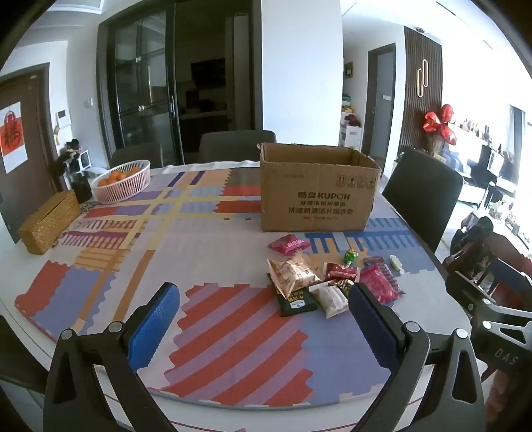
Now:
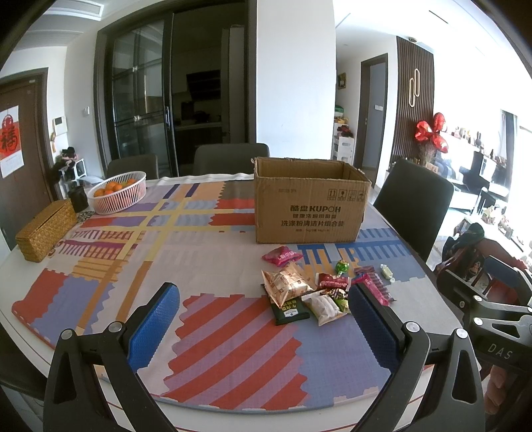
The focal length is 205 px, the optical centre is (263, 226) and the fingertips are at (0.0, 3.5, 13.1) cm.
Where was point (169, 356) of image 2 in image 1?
[170, 349]
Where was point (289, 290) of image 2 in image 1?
[296, 280]
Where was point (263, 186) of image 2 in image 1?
[269, 172]
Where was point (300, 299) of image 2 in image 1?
[307, 290]
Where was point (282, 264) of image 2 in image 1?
[289, 252]
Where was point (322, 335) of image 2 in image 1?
[329, 328]
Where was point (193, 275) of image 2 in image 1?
[196, 264]
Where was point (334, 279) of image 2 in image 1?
[342, 269]
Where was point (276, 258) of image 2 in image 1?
[282, 247]
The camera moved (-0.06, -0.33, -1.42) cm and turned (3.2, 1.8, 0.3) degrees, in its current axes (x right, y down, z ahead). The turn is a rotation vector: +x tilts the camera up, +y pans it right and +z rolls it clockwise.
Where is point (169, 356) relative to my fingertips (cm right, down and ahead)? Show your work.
Match in image 1: (170, 349)
Lens distortion: too large to triangulate
Depth ≈ 21.8 cm
Right of the camera ≈ -13.1 cm
Down from the camera ≈ 18.0 cm
From the fingertips = (right, down, depth) - fingertips = (-13.1, 18.0, 21.8) - (0.0, 3.5, 13.1) = (-13.1, 14.5, 8.7) cm
Between the fingers? no
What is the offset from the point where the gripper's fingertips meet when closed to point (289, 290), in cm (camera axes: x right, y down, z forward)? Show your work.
Match in image 1: (296, 280)
Lens distortion: small
With the camera's turn undone = (296, 280) rotated by (-3.2, -1.8, -0.3) degrees = (290, 292)
Disparity in y = 292 - 290 = 2 px, too small to triangulate
Depth ≈ 28.2 cm
Right of the camera ≈ 3.7 cm
Down from the camera ≈ 9.3 cm
From the fingertips = (right, down, depth) - fingertips = (3.7, 9.3, 28.2) - (0.0, 3.5, 13.1) = (3.7, 5.8, 15.1) cm
Between the fingers? no
